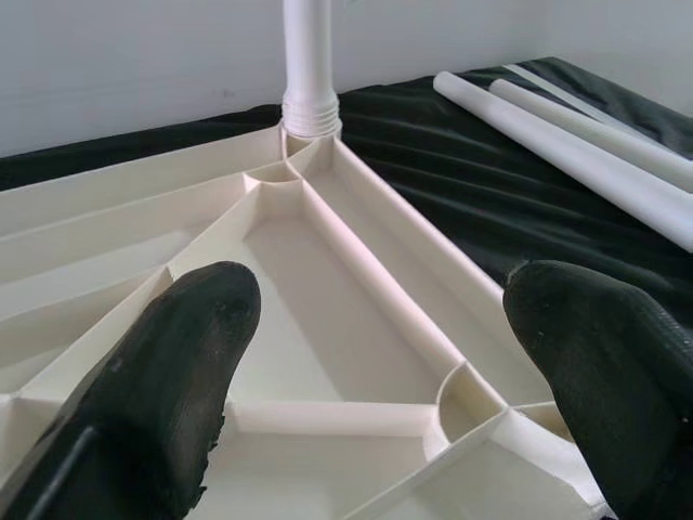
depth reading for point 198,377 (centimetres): 6.9
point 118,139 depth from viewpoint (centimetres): 45.5
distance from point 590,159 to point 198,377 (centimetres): 46.1
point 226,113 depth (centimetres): 50.7
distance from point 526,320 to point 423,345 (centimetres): 17.0
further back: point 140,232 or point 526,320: point 140,232
